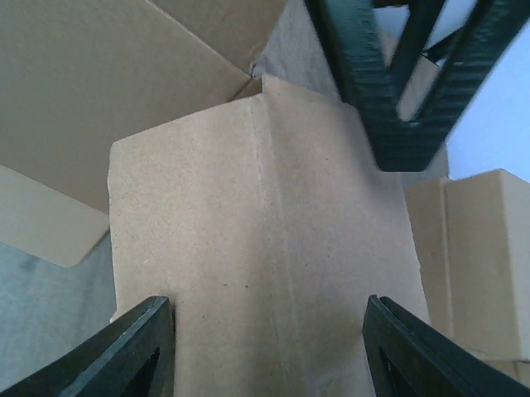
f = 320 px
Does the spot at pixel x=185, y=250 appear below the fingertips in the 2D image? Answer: no
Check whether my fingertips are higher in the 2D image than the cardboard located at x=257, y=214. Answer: no
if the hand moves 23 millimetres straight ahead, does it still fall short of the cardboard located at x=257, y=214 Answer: no
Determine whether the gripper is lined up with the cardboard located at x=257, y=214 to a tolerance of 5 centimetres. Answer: yes
